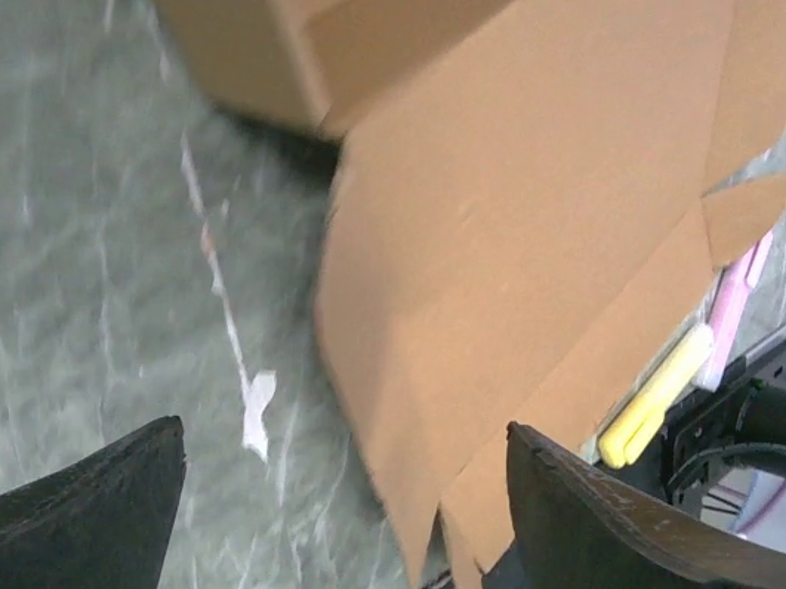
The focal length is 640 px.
If the photo were read like a map with north at the top, which of the yellow highlighter near (x=626, y=437) or the pink highlighter near (x=739, y=280) would be further south?
Answer:
The yellow highlighter.
If the photo were mistakenly rotated 180 degrees and then flipped left-to-right, which side of centre would the box near (x=535, y=233) be on, right or left?
Answer:
Right.
To retreat from the box near (x=535, y=233), should a gripper at the image's centre head left or right in the picture?
Answer:
Left.
